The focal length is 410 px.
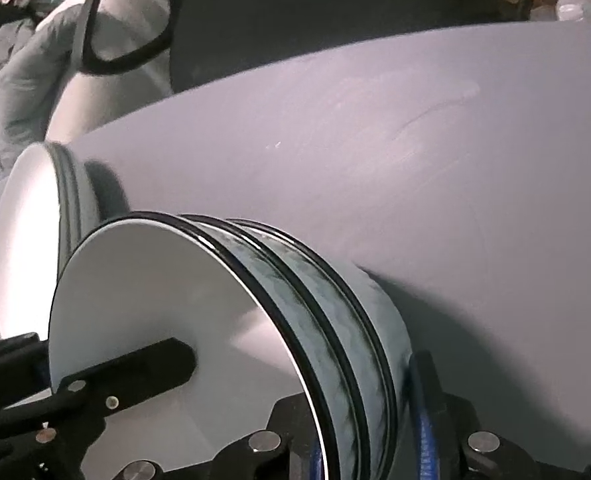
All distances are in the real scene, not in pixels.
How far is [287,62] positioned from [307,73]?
16 millimetres

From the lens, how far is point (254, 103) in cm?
20.1

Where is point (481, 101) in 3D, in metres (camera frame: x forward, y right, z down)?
(0.138, 0.069, -0.055)

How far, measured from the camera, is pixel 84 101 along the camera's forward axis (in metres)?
0.871

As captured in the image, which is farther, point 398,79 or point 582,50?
point 398,79

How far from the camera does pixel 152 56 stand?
1.998 feet

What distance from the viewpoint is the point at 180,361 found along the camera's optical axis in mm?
143

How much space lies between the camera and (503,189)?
0.133m

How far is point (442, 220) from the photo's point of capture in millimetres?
146

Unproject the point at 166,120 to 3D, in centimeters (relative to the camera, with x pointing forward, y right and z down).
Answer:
(24.2, -8.3, -7.5)

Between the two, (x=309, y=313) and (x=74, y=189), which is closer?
(x=309, y=313)

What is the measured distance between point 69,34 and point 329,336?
105.7 centimetres

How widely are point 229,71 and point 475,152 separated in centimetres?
46.7

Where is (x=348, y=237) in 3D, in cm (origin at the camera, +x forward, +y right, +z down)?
(16.7, 2.2, -0.1)

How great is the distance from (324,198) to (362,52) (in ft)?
0.225

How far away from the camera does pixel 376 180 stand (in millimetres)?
161

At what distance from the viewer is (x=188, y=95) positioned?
231 mm

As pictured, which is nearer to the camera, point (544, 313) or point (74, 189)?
point (544, 313)

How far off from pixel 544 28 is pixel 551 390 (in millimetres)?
141

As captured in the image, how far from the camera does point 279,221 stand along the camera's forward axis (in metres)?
0.188

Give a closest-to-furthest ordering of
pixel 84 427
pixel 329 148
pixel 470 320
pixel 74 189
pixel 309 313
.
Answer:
pixel 309 313 → pixel 84 427 → pixel 470 320 → pixel 329 148 → pixel 74 189

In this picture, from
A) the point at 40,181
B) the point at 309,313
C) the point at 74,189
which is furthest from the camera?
the point at 40,181
